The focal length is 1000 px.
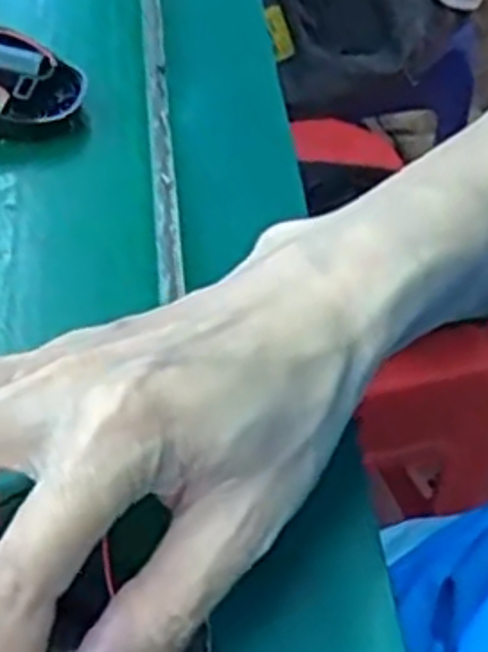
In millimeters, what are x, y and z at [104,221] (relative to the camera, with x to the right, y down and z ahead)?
(-53, -39, 375)

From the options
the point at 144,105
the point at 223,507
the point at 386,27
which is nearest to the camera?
the point at 223,507

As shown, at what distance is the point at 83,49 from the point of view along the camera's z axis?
0.452 m

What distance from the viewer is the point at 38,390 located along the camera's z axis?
9.38 inches

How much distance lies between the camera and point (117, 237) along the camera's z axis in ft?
1.216

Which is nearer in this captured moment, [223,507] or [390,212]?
[223,507]

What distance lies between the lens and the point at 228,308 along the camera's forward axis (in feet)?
0.864

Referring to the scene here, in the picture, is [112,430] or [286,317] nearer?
[112,430]

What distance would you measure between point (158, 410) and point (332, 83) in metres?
0.752

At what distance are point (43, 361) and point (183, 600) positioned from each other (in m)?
0.067

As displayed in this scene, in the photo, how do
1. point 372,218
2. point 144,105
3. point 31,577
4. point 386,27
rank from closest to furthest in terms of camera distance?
point 31,577, point 372,218, point 144,105, point 386,27

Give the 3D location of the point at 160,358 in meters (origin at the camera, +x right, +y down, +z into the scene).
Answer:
(-0.020, 0.008, 0.239)

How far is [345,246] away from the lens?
0.935 feet

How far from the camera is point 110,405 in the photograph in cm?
22.5

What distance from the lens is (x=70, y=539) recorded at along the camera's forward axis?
0.722 ft

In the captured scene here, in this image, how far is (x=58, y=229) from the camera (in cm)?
36.8

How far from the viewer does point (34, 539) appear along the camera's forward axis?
218 millimetres

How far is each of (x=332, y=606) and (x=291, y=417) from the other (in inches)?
2.23

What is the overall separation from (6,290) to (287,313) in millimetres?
121

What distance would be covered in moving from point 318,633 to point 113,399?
3.50 inches

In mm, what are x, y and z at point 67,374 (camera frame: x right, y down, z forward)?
(-43, 12, 241)

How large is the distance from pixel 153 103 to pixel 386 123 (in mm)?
697

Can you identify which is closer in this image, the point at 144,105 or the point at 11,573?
the point at 11,573
